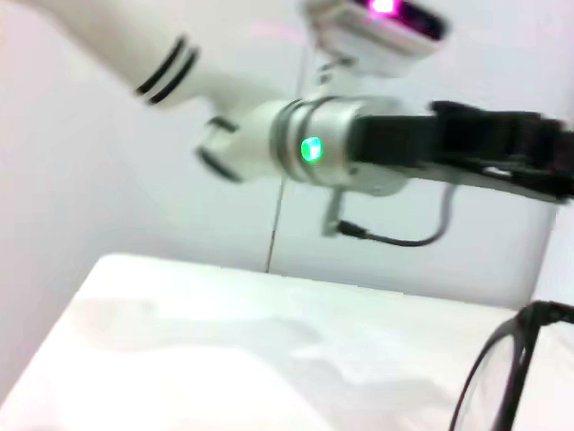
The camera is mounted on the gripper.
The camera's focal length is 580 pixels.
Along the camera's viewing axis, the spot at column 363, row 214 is 76 cm out.
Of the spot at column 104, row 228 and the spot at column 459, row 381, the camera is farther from the spot at column 104, row 228.
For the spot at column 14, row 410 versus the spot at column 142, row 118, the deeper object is the spot at column 142, row 118.
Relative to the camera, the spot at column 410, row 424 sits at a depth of 47 cm.
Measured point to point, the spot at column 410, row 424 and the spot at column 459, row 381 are 10 cm apart.
